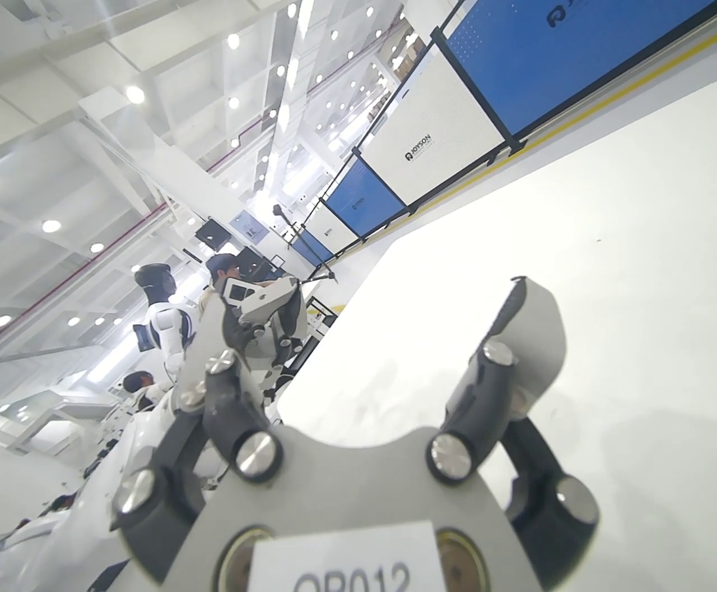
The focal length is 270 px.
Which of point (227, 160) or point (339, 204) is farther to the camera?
point (227, 160)

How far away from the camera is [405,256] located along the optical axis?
64.1 centimetres

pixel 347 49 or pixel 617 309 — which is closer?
pixel 617 309

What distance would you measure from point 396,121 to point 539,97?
1.178 metres

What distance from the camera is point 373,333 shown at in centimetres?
48.3

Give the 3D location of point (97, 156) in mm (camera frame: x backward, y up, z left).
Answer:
(-4876, 2484, 5223)

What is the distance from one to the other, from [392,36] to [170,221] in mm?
8134

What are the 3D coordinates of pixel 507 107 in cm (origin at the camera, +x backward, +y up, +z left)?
(-200.5, 139.0, -115.0)

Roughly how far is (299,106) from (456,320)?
8978 mm

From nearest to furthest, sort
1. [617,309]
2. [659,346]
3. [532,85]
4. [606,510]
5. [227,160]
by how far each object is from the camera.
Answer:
[606,510] → [659,346] → [617,309] → [532,85] → [227,160]

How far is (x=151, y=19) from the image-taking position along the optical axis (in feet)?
14.917

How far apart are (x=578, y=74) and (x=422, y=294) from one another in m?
2.302

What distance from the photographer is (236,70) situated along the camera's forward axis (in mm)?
5998

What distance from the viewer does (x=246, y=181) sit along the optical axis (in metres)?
7.412

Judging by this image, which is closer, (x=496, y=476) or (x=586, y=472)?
(x=586, y=472)

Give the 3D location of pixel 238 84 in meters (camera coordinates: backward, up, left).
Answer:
(-6.262, 4.952, 3.100)

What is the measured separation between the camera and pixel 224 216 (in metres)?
4.940

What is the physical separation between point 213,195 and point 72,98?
238.1 centimetres

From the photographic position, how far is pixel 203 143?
6471mm

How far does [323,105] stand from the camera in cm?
732.6

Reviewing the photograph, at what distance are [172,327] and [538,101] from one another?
9.523ft

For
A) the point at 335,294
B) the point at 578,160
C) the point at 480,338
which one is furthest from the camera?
the point at 335,294

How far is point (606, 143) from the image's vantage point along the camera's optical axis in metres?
0.344
